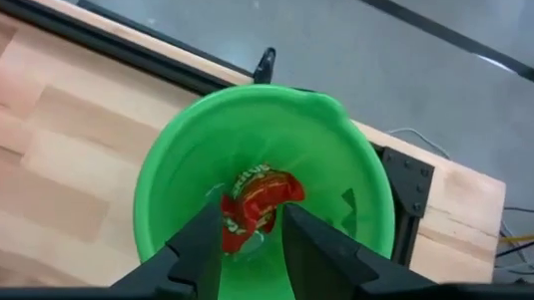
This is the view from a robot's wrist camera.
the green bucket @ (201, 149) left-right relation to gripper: Left.
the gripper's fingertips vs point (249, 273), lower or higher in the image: Higher.
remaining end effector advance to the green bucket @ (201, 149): 14.6 centimetres.
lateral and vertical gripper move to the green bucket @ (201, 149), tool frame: Left by 3.3 centimetres / down by 2.0 centimetres.
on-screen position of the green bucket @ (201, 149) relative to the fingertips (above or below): Above.
